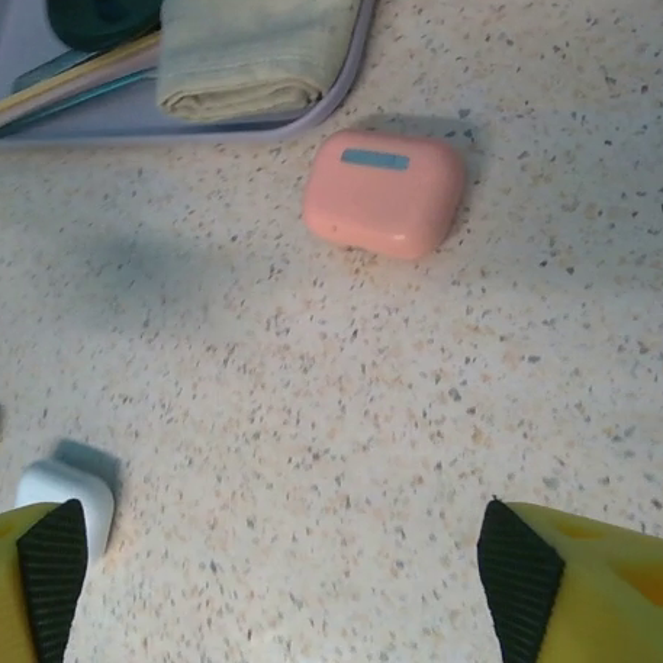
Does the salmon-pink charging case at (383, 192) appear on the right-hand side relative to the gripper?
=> Yes.
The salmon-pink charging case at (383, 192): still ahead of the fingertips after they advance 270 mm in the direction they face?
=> No.
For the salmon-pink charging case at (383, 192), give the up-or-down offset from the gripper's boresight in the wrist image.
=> 24 mm up.
